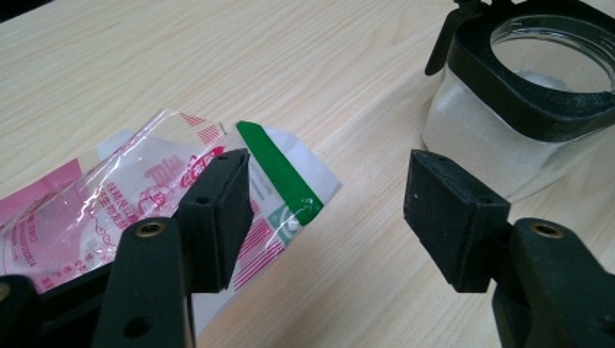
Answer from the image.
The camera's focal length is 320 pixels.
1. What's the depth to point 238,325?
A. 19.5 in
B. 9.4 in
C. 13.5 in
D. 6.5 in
D. 6.5 in
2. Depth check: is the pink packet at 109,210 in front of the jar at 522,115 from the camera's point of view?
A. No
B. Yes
A. No
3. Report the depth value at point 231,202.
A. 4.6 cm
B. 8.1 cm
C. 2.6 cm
B. 8.1 cm
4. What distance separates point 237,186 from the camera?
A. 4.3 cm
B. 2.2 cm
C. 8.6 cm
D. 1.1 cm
C. 8.6 cm
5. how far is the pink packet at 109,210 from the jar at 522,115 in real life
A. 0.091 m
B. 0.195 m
B. 0.195 m
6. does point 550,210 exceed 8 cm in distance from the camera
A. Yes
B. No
A. Yes
